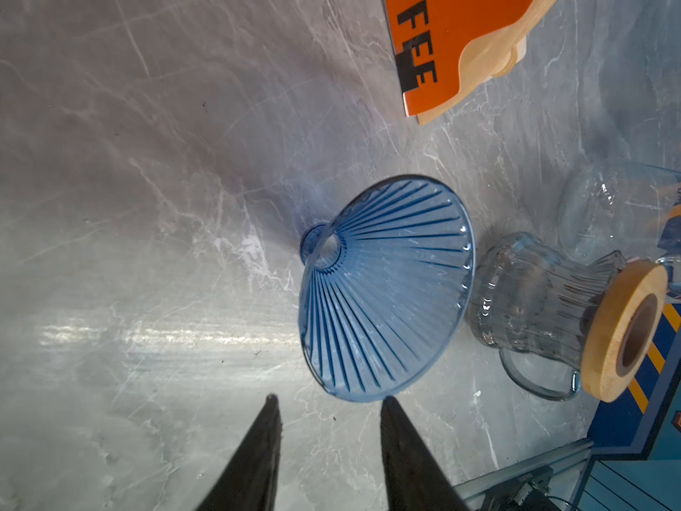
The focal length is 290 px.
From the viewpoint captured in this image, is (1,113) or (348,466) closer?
(1,113)

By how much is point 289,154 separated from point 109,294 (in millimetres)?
114

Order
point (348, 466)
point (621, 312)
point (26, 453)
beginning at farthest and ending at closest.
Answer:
point (348, 466) → point (621, 312) → point (26, 453)

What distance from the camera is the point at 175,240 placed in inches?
5.76

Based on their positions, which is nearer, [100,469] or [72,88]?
[72,88]

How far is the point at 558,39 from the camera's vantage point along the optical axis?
264 millimetres

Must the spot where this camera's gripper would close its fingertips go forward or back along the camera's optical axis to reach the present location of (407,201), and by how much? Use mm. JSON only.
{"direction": "forward", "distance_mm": 35}

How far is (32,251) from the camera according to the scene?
12.0 centimetres

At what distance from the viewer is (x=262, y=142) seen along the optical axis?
0.512 ft

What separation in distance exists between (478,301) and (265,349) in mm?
189

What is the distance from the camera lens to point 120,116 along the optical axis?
123mm

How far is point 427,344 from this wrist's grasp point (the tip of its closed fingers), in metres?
0.074

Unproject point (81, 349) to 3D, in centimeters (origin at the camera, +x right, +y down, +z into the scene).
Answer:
(-12.7, 4.3, 13.7)

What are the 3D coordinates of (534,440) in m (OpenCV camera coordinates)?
(0.309, 0.277, 0.473)

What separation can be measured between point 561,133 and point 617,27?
0.409 ft

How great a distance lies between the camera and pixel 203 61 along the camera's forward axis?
0.134m

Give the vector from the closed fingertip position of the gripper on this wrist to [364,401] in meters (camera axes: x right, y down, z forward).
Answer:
(0.014, 0.011, 0.033)

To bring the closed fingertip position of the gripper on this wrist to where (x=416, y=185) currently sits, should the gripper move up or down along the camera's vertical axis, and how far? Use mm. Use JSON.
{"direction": "up", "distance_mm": 76}

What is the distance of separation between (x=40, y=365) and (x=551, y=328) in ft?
1.034

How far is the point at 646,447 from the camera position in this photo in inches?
23.38

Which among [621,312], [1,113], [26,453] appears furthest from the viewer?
[621,312]

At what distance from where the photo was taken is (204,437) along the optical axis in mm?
182

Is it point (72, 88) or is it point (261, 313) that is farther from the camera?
point (261, 313)

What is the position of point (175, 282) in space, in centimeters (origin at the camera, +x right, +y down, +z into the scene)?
(-8.9, 1.3, 15.1)

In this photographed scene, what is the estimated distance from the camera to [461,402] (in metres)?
0.330

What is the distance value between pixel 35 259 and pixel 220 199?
81mm

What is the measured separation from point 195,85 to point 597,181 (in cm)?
44.6
